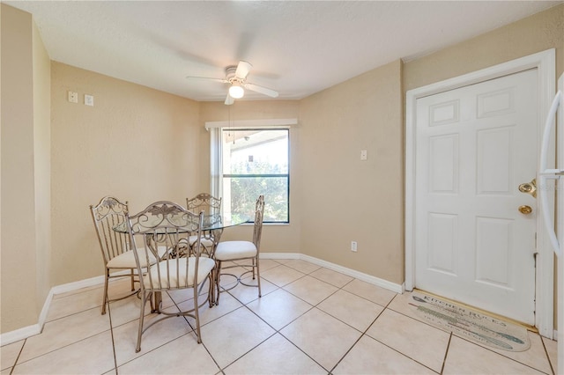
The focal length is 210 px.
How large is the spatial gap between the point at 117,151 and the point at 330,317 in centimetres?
294

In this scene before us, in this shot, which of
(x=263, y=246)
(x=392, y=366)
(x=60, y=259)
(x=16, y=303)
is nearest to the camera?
(x=392, y=366)

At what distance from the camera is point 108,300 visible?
6.66 feet

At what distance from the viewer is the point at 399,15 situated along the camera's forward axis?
1.58 meters

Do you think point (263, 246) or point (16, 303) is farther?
point (263, 246)

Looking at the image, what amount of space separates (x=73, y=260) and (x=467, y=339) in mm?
3675

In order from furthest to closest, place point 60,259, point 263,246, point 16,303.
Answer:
point 263,246 > point 60,259 > point 16,303

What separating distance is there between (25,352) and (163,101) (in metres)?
2.75

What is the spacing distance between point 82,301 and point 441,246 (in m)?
3.53

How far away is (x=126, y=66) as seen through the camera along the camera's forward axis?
2.28 m

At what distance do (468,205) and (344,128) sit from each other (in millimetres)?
1472

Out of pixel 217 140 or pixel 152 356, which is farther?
pixel 217 140

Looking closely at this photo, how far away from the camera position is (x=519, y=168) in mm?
1664

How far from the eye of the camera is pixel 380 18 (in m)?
1.61

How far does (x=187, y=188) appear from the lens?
3.17 meters

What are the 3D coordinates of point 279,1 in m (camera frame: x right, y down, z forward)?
(-0.02, -1.29, 1.46)

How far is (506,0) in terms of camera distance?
4.80 ft

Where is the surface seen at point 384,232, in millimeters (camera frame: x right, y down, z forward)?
(1114, 492, 2289)

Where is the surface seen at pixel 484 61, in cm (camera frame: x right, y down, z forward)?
(171, -107, 178)

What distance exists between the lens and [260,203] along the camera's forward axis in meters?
2.27

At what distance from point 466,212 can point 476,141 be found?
0.64m

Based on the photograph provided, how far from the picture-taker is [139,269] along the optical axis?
4.80ft
